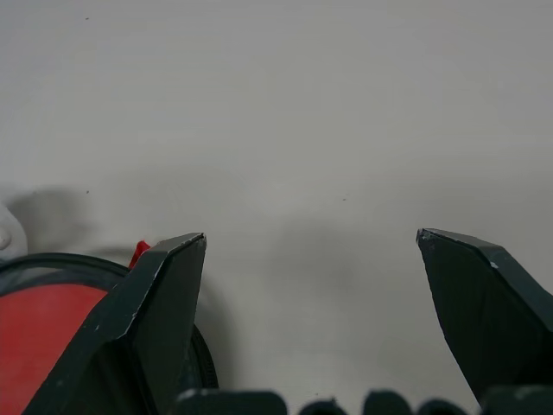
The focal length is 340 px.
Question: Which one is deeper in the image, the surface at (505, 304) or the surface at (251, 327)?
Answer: The surface at (251, 327)

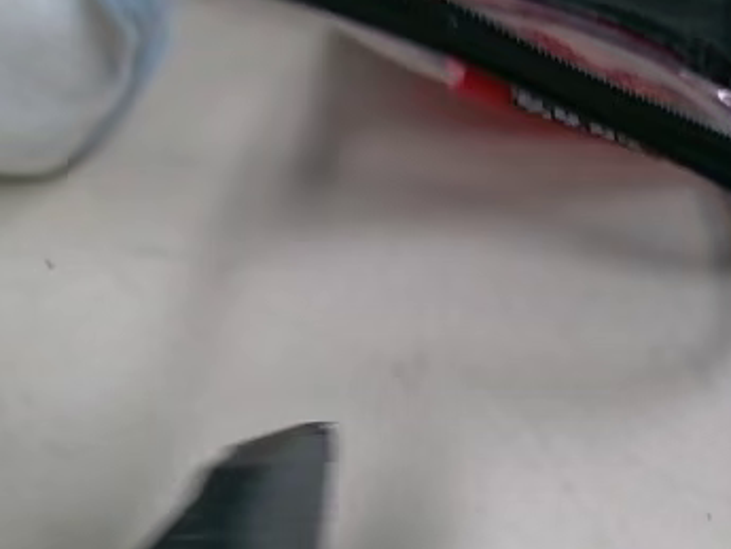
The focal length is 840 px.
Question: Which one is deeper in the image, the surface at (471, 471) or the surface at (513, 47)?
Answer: The surface at (471, 471)

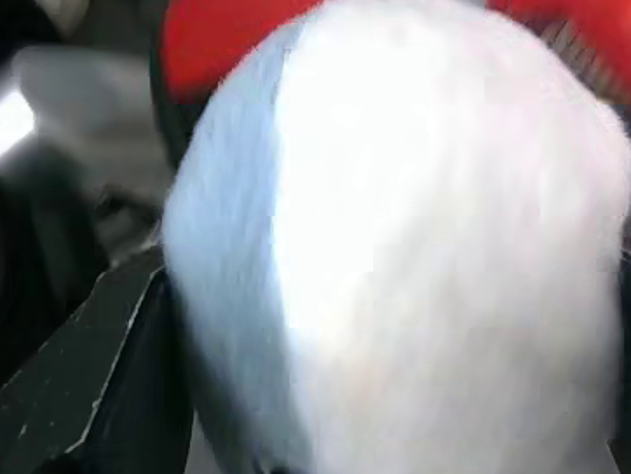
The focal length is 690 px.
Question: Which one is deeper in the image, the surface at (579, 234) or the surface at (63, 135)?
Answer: The surface at (63, 135)

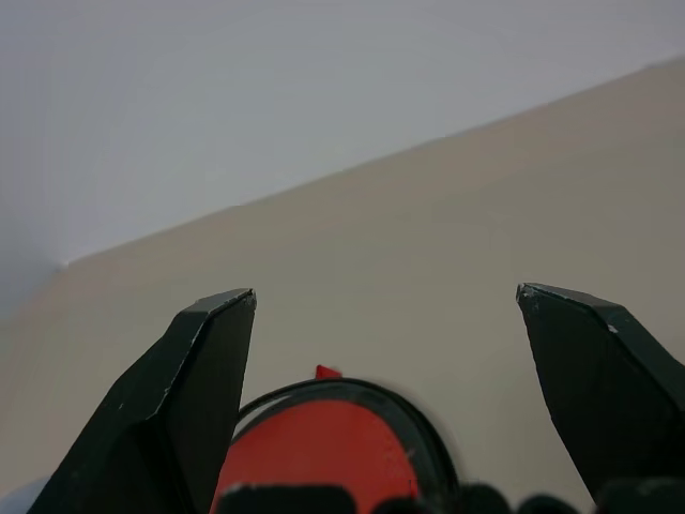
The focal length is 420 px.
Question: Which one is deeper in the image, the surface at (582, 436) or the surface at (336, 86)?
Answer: The surface at (336, 86)

